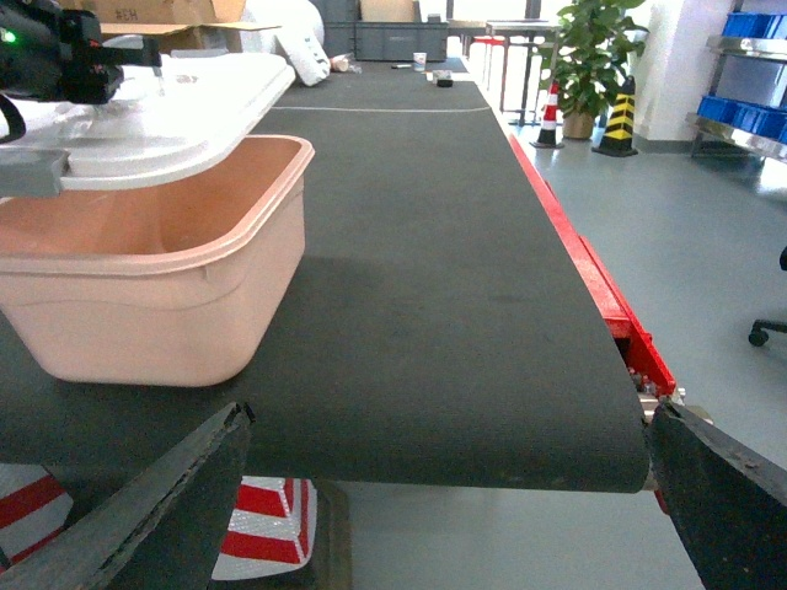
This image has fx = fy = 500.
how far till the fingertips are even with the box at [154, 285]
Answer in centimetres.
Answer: Around 22.6 cm
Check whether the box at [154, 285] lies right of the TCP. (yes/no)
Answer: No
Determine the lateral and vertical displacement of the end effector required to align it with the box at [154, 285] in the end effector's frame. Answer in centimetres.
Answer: Left by 18.6 cm / down by 9.1 cm
